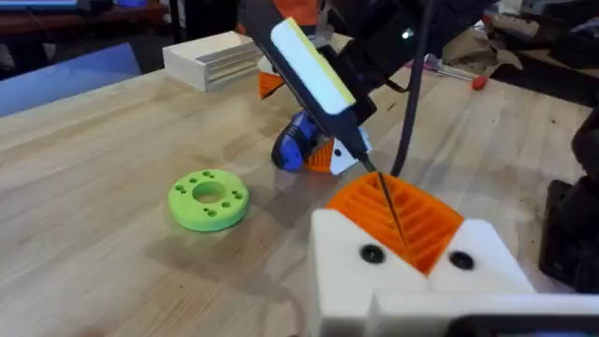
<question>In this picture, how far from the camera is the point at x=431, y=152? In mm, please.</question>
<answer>about 539 mm</answer>
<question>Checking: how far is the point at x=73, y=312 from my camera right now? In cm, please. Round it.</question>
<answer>about 28 cm</answer>
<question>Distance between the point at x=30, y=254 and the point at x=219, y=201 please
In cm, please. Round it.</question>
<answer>about 18 cm</answer>
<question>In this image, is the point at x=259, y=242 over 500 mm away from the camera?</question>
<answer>no</answer>
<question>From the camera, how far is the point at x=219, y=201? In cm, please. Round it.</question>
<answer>about 38 cm</answer>
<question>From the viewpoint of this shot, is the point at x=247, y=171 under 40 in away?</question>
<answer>yes</answer>
